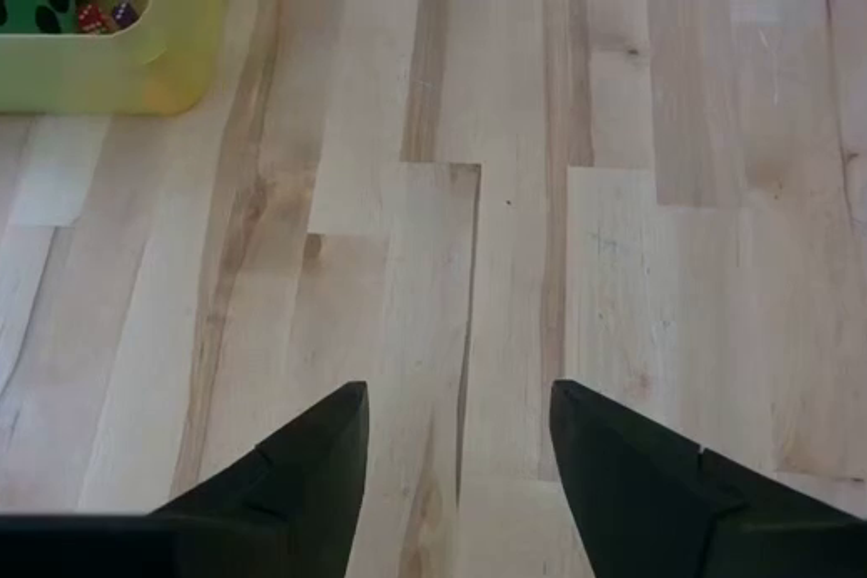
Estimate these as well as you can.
Question: Which way should the end effector shift to line up with the yellow bin seen at (77,76), left or right?
Answer: Left

